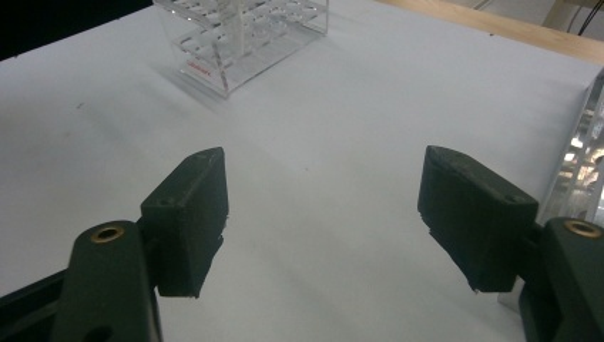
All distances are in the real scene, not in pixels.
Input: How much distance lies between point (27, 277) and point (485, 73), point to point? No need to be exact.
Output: Roughly 40 cm.
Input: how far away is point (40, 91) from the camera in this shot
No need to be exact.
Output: Close to 31 cm.
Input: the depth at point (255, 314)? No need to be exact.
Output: I'd estimate 17 cm.
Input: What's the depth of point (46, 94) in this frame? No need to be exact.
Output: Around 31 cm.
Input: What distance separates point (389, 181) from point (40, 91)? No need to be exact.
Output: About 35 cm.
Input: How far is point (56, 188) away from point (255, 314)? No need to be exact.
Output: The distance is about 18 cm.
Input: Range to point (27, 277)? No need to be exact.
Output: Estimated at 19 cm.
